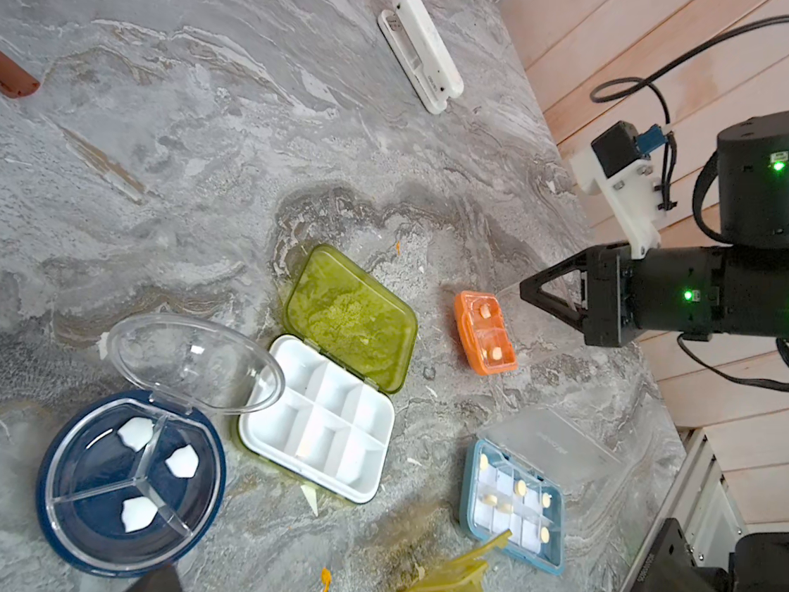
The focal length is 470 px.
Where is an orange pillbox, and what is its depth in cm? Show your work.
Pixel: (482, 330)
Edge pixels: (469, 291), (496, 372)
Size in the image = sqrt((496 - 469)**2 + (372 - 291)**2) = 85 px
Physical size ~ 6.9 cm
Distance = focal length * physical size / size in the image = 470 * 6.9 / 85 = 38.2 cm
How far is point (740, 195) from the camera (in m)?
0.280
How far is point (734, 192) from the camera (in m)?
0.282
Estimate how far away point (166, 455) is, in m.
0.222
